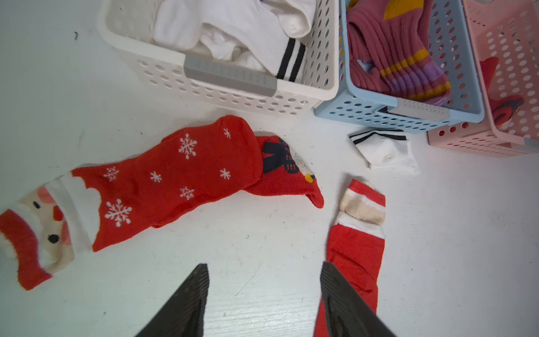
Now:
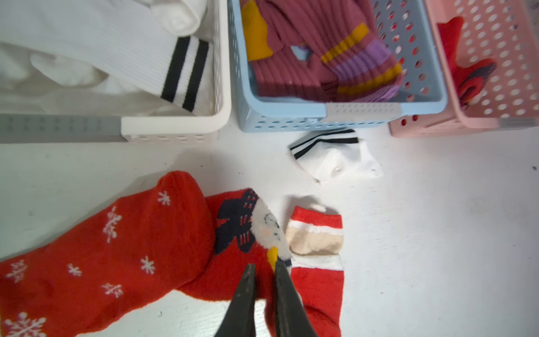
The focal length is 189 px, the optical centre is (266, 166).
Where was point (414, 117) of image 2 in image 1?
[452, 129]
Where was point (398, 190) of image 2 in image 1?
[431, 189]
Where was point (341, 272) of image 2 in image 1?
[382, 240]
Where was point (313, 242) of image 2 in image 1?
[362, 212]
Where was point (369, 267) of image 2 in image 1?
[403, 245]
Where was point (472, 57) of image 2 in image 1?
[502, 93]
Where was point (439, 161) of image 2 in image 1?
[467, 174]
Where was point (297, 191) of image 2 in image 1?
[351, 170]
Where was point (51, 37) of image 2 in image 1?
[230, 24]
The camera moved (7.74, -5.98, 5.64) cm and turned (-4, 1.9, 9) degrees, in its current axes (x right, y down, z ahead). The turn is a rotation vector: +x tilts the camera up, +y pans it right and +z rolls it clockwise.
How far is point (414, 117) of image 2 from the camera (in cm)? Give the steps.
Same point in image 1: (452, 129)
Lens distortion: small
Without the rotation = (452, 129) rotated by (4, -1.9, -9) degrees = (435, 88)
Shift in y = 88 - 117 = -29 px
Pixels from centre = 88 - 166 = -78 px
Depth = (focal length * move down - pixels from centre * move ahead) / shift = (189 * (-5.98) - (-78) * 5.64) / (-29) = (-1130.22 - (-439.92)) / (-29) = -690.3 / (-29) = 23.8 cm
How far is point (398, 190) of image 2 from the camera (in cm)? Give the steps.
Same point in image 1: (431, 189)
Lens distortion: small
Without the rotation = (431, 189) rotated by (4, -1.9, -9) degrees = (421, 151)
Shift in y = 151 - 190 = -39 px
Pixels from centre = 151 - 166 = -15 px
Depth = (focal length * move down - pixels from centre * move ahead) / shift = (189 * (-5.98) - (-15) * 5.64) / (-39) = (-1130.22 - (-84.6)) / (-39) = -1045.62 / (-39) = 26.8 cm
